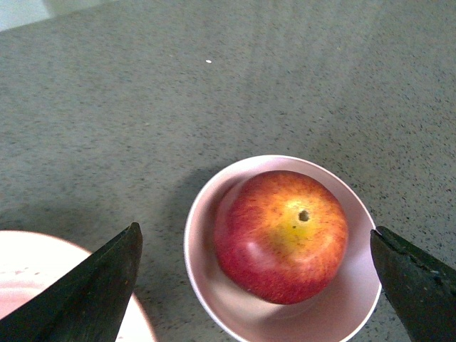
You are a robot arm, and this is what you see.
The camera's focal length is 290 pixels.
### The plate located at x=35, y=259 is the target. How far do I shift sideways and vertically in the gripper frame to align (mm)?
left by 133mm and down by 69mm

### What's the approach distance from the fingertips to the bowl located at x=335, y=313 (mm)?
20mm

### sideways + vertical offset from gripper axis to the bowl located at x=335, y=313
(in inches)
right by 2.0in and down by 3.0in

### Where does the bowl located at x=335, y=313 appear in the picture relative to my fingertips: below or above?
below

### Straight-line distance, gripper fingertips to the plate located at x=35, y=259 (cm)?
15.9cm

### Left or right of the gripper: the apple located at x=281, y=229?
right

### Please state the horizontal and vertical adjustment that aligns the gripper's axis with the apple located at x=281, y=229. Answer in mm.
right by 19mm and down by 29mm

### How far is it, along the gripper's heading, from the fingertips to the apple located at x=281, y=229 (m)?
0.036m

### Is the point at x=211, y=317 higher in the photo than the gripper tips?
no

